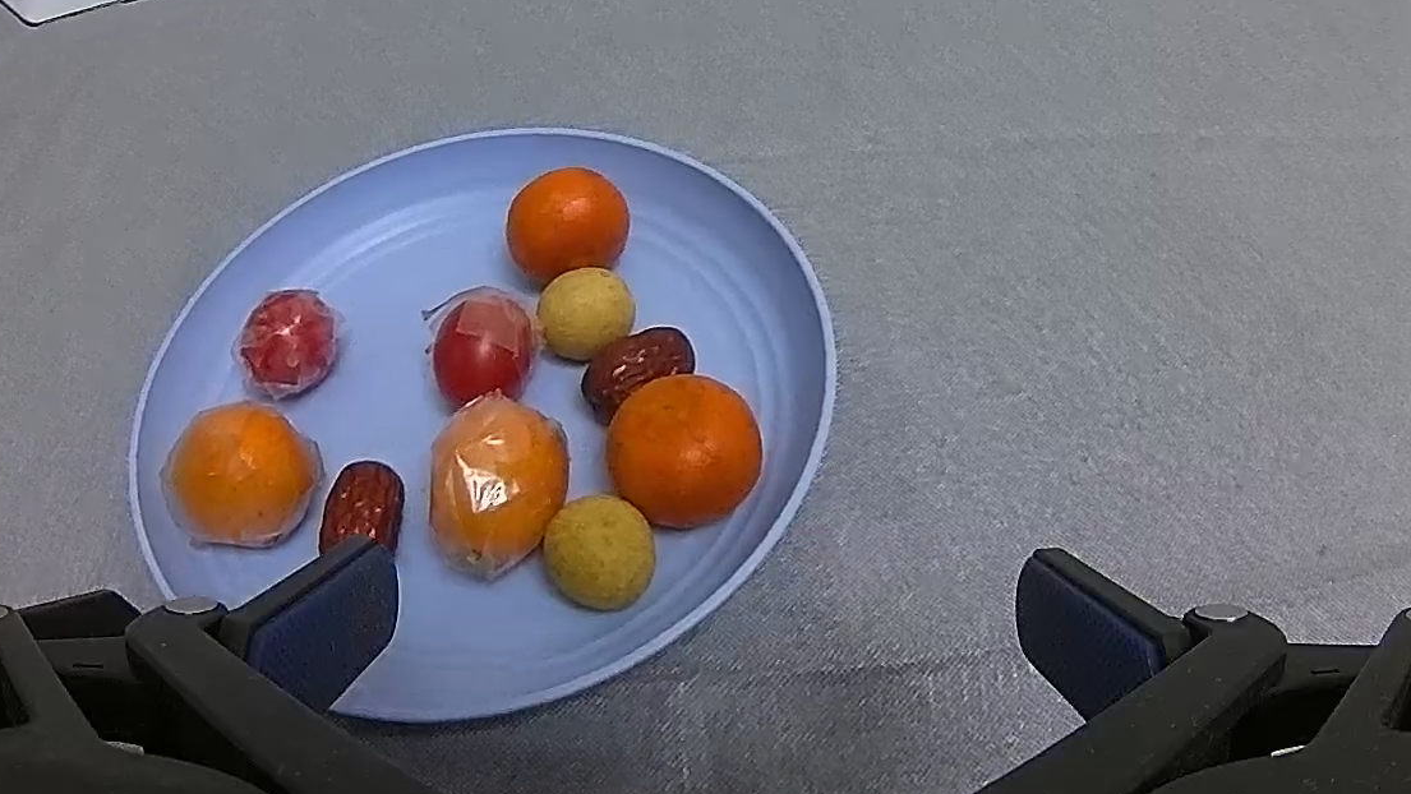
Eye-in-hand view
Q: Where the blue plate seen at <386, 240> currently is, that's where the grey cloth seen at <1308, 275> should go; what's the move in the camera's left/right, up/down and forward/back directions? Give it in cm. Roughly is fine.
A: left by 32, up by 1, forward by 3
Q: In the wrist camera image, does the small yellow fruit seen at <599, 540> need to be moved right or left to be at the blue plate seen at <386, 240>?
A: left
Q: Is the width of the small yellow fruit seen at <599, 540> under 6.2 centimetres? Write 1 for yes and 0 for no.
A: 1
Q: left or right: which way does the red fruit seen at <485, 338> go to reach the grey cloth seen at <1308, 275>?
A: right
